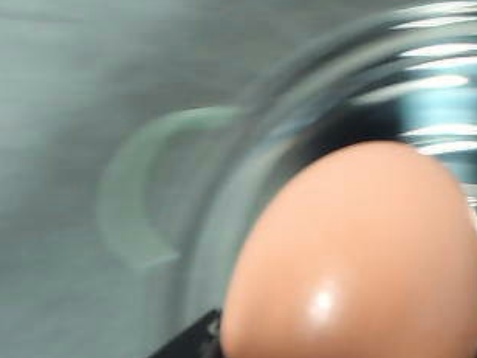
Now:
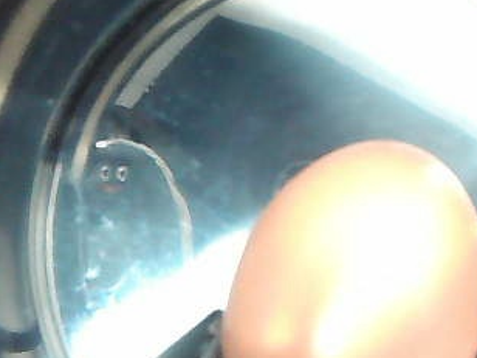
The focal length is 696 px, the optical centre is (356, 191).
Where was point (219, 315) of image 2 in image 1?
on the gripper
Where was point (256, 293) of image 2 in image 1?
moved
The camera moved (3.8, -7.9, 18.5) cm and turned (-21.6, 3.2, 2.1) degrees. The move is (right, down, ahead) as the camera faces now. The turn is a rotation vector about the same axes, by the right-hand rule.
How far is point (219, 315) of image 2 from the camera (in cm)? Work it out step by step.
Match in image 1: it moves with the camera, so can't triangulate
Depth ~ 12.4 cm
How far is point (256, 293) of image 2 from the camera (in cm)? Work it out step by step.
Match in image 1: it moved, so can't triangulate
Depth ~ 10.5 cm
